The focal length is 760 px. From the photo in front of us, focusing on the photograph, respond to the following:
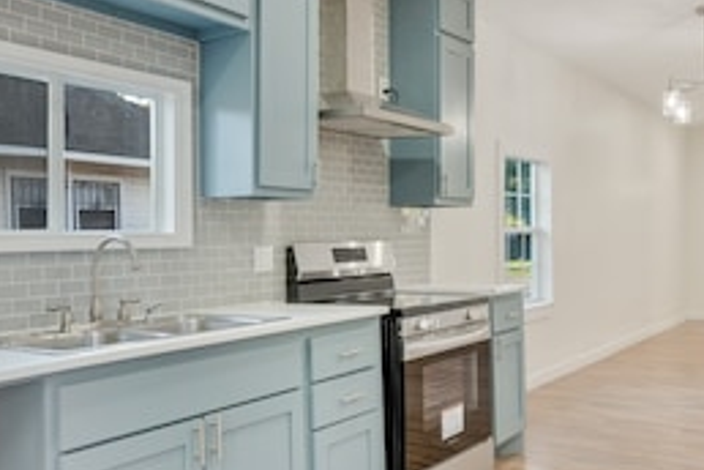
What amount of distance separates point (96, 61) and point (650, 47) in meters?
4.78

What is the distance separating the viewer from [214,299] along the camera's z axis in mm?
3117

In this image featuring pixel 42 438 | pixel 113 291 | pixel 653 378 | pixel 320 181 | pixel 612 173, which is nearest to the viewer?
pixel 42 438

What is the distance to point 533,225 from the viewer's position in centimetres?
605

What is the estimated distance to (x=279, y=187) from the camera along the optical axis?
3.03 meters

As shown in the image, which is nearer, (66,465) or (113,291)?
(66,465)

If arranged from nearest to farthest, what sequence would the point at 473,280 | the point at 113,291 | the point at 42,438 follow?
the point at 42,438
the point at 113,291
the point at 473,280

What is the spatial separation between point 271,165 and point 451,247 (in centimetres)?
211

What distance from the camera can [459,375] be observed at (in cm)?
348

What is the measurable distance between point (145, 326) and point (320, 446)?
74cm

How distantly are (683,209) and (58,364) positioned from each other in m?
9.97

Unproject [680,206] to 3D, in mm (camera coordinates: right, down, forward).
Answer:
(4499, -382, 10173)

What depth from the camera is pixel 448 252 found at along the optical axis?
479 cm

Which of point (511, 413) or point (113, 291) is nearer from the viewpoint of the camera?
point (113, 291)

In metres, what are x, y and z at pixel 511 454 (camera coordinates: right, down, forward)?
(0.89, 1.22, 4.14)

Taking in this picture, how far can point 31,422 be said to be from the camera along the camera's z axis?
1.87m

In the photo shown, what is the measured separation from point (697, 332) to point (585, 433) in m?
5.20

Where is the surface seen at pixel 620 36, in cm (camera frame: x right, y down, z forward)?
(205, -150, 571)

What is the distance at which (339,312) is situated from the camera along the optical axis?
2806mm

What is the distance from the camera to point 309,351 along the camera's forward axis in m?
2.66

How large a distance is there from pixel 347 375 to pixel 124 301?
85 cm

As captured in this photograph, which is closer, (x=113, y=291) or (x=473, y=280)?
(x=113, y=291)

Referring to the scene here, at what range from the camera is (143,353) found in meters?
2.00
